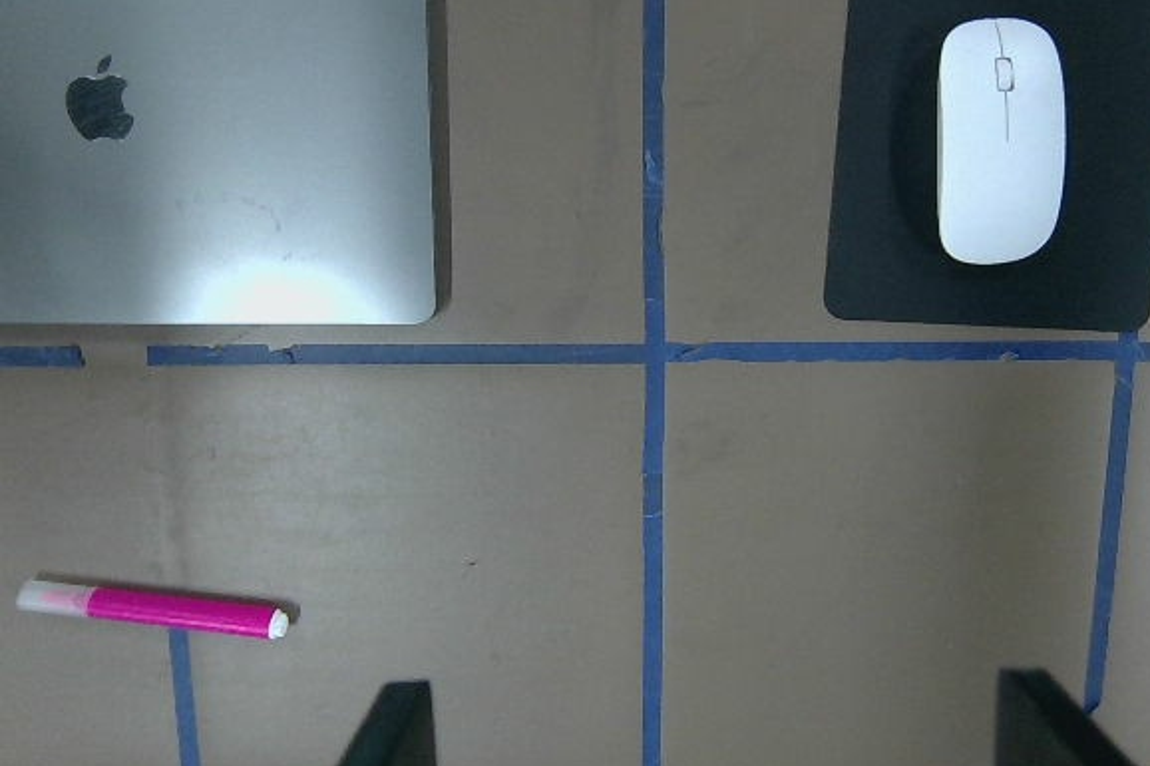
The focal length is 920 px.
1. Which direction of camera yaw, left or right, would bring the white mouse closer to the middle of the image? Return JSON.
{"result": "right"}
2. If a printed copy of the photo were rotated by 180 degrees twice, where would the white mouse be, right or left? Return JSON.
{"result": "right"}
